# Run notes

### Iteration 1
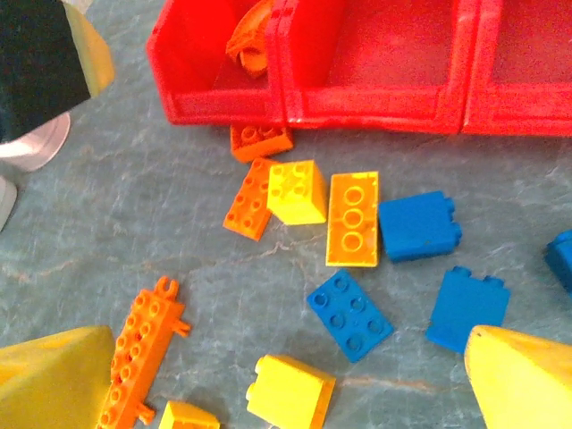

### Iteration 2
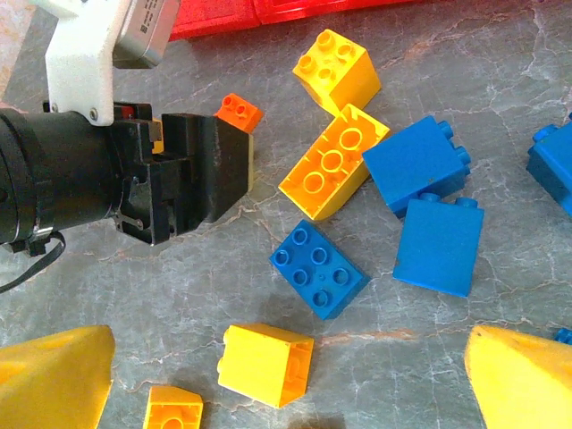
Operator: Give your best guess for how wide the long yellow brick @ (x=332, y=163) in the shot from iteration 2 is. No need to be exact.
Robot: About 4 centimeters
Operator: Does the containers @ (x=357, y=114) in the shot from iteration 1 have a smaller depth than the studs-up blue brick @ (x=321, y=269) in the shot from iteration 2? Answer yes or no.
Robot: No
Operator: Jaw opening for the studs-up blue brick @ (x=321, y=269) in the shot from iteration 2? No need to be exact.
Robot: About 3 centimeters
